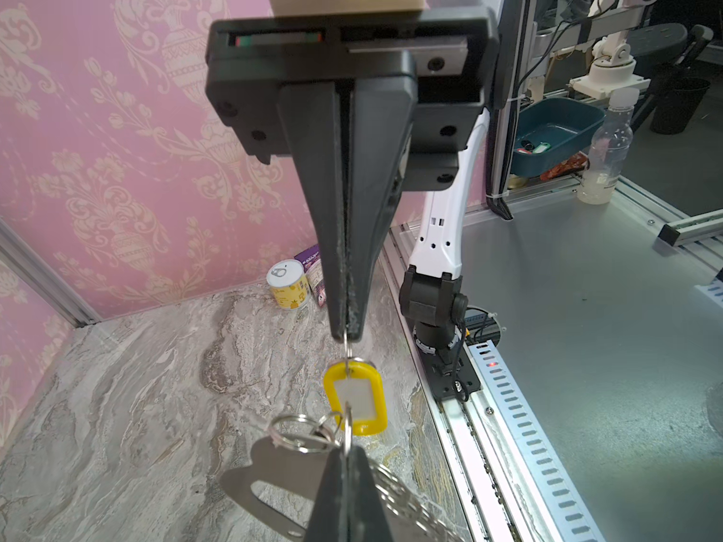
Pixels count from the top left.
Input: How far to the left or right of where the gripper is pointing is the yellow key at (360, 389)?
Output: The side offset from the fingertips to the yellow key at (360, 389) works out to 0.6 cm to the right.
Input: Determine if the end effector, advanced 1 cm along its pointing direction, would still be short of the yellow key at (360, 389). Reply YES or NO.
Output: YES
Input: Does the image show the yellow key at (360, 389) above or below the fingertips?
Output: In the image, the yellow key at (360, 389) is above the fingertips.
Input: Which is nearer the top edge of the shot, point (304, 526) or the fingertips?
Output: The fingertips are nearer the top of the shot than point (304, 526).
